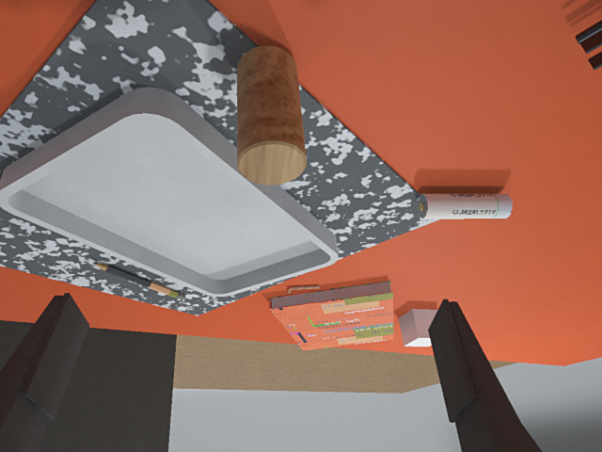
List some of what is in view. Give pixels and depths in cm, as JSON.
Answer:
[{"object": "cube", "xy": [416, 327], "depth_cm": 53.8}, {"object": "hex key", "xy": [302, 287], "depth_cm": 45.2}, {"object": "book", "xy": [338, 315], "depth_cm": 50.8}, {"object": "pencil", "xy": [140, 281], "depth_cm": 39.5}, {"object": "cylinder", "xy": [269, 117], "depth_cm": 17.2}, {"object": "battery", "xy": [464, 206], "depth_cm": 30.4}]

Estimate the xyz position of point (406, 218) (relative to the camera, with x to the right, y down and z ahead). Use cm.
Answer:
(8.5, -0.6, 34.2)

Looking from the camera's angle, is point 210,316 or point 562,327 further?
point 562,327

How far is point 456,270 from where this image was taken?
45.0 centimetres

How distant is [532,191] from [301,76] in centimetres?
21.4

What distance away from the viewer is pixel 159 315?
0.50 m

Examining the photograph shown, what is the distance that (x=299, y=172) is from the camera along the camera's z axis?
0.600 feet

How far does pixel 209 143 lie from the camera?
0.23 m

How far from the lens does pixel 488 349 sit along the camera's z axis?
2.599ft

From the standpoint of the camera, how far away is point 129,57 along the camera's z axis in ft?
0.64

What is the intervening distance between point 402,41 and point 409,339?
42.9 centimetres

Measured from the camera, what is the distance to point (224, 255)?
0.37m

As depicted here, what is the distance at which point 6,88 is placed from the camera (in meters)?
0.21

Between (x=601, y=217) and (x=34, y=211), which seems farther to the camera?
(x=601, y=217)

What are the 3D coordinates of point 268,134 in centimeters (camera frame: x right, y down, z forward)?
(-1.3, -3.6, 16.7)

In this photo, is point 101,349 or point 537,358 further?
point 101,349

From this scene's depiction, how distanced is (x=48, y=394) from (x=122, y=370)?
1.67m

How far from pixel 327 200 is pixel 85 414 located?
5.036 feet
